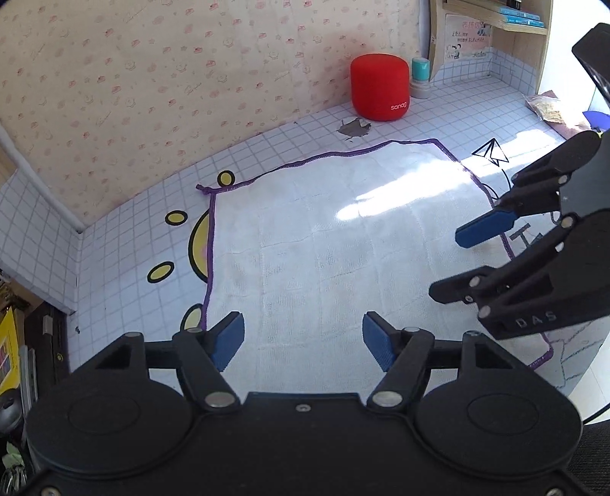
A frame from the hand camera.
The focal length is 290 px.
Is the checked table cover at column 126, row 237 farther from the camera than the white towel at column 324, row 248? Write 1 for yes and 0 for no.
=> 1
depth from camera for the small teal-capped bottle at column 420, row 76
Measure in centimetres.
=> 33.3 cm.
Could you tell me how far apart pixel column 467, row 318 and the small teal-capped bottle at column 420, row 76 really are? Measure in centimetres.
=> 34.1 cm.
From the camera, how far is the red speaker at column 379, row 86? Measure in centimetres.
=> 29.2 cm.
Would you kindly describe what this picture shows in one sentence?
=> Black robot grippers with blue pads are positioned around a white cloth with a purple edge, spread out on a grid-patterned surface with a red cylindrical object near the wall.
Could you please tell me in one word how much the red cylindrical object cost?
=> Unknown
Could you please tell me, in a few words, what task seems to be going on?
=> Possibly folding or handling a cloth
